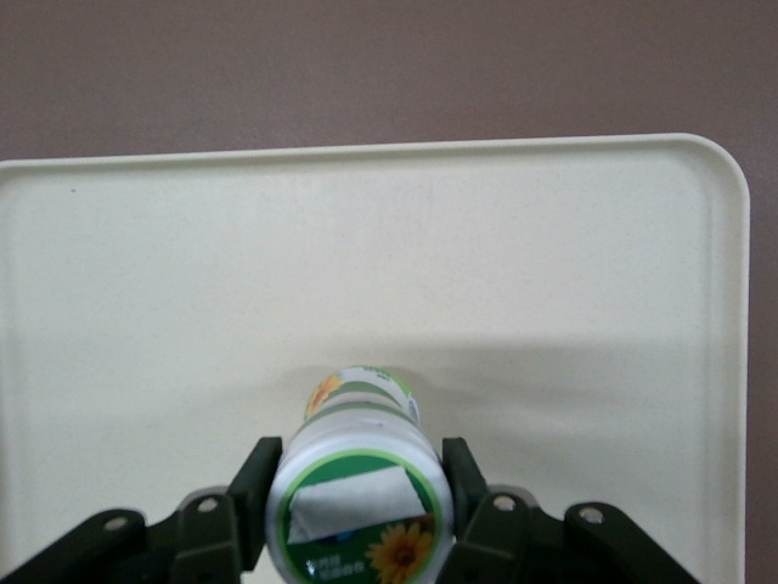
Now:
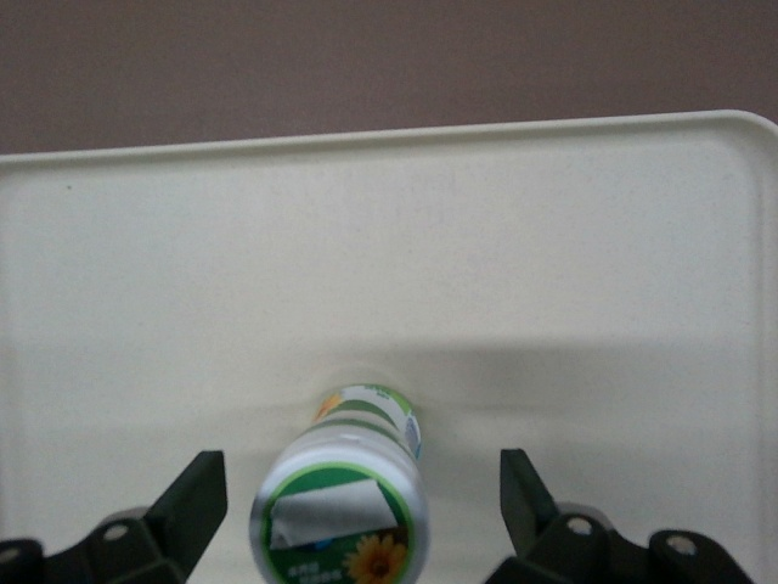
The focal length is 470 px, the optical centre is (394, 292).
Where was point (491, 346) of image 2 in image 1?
[464, 344]
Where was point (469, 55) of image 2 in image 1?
[448, 75]
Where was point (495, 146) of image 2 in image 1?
[470, 160]
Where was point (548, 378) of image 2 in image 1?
[515, 375]
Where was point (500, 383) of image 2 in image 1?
[471, 379]
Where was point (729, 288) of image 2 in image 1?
[681, 295]
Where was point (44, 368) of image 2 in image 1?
[48, 358]
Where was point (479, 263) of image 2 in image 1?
[454, 268]
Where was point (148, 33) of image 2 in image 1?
[149, 47]
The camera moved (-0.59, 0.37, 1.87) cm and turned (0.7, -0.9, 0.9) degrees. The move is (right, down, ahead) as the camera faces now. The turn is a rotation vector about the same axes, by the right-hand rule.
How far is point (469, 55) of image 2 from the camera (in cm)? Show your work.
Same point in image 1: (448, 75)
Lens distortion: small
With the camera's turn undone = (448, 75) rotated by (-0.7, 0.9, -0.9) degrees = (452, 81)
Disparity in y = 81 − 55 = 26 px
Pixels from centre = 81 − 292 = -211 px
Depth = (focal length × move down − pixels from centre × move ahead) ÷ disparity = (470 × 0.37 − (-211) × 1.87) ÷ 26 = (173.9 − (-394.57)) ÷ 26 = 568.47 ÷ 26 = 21.9 cm
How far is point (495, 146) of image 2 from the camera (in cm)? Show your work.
Same point in image 1: (470, 160)
Lens distortion: small
With the camera's turn undone = (470, 160) rotated by (-0.7, 0.9, -0.9) degrees = (475, 165)
Disparity in x = 475 − 495 = -20 px
Pixels from centre = 475 − 394 = 81 px
Depth = (focal length × move right − pixels from centre × move ahead) ÷ disparity = (470 × (-0.59) − 81 × 1.87) ÷ (-20) = (-277.3 − 151.47) ÷ (-20) = -428.77 ÷ (-20) = 21.4 cm
